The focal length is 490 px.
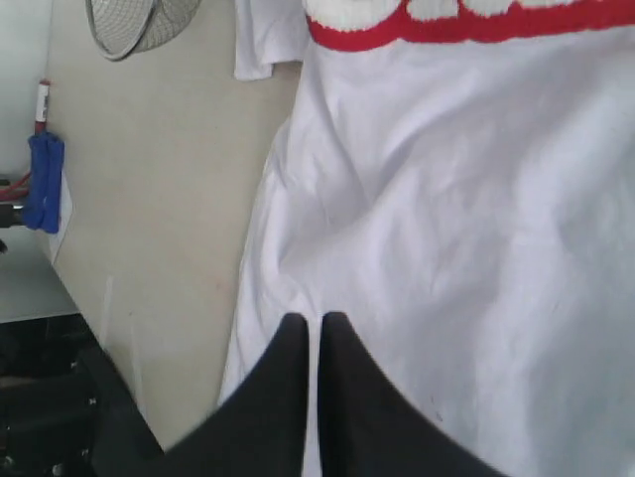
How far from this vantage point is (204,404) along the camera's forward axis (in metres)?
0.439

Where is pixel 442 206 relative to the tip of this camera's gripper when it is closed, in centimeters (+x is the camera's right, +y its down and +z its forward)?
(6.1, -3.7, 11.5)

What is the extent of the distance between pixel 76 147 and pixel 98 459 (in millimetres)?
430

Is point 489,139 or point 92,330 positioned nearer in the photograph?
point 489,139

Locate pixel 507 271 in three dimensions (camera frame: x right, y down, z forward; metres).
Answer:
(0.086, 0.024, 0.220)

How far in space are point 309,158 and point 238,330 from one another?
0.512 ft

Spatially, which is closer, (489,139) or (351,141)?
(489,139)

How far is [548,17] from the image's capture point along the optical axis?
0.688 ft

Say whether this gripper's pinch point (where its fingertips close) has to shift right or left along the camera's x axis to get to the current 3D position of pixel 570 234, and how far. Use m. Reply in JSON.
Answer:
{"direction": "right", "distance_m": 0.105}

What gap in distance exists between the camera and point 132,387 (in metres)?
0.563

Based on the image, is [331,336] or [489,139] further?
[489,139]

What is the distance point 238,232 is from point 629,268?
28.2 cm

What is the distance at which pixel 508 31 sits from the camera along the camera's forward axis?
0.725 feet

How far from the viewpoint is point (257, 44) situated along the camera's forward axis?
352 mm

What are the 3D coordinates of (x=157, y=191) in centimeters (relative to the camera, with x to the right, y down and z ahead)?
(-16.9, -2.8, 52.3)

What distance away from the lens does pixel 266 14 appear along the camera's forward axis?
348 millimetres

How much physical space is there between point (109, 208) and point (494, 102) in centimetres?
53.5

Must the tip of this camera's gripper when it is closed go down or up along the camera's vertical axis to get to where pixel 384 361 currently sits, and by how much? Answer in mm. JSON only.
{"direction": "down", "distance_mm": 48}

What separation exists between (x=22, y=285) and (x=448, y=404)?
38.04 inches

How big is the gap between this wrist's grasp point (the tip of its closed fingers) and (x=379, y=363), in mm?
166

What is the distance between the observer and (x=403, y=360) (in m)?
0.261

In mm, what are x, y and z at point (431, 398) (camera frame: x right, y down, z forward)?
(58, 91, 248)

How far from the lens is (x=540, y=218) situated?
8.23 inches

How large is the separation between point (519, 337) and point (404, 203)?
0.082m

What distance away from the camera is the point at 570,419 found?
206 millimetres

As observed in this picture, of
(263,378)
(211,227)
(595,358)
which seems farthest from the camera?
(211,227)

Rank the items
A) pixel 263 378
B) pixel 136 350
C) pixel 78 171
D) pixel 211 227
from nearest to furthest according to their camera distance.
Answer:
pixel 263 378, pixel 211 227, pixel 136 350, pixel 78 171
